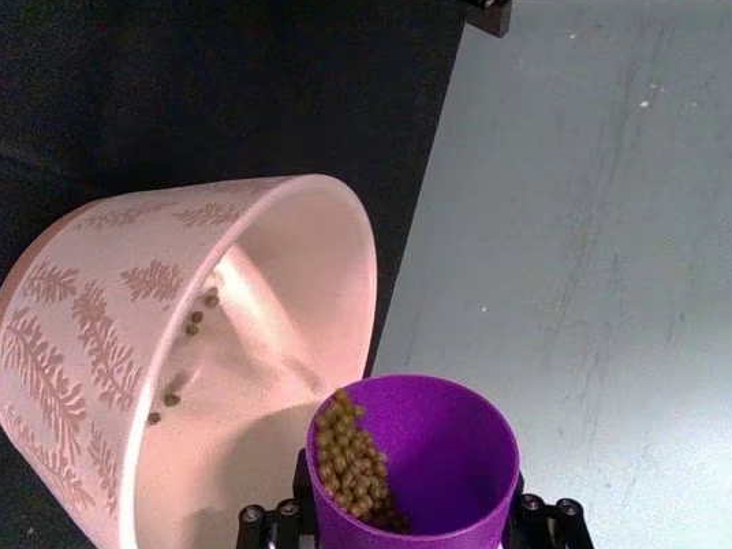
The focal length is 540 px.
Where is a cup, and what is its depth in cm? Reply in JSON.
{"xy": [172, 329], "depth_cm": 11.5}
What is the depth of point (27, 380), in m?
0.138
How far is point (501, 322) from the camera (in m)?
0.737
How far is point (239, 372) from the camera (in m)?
0.233
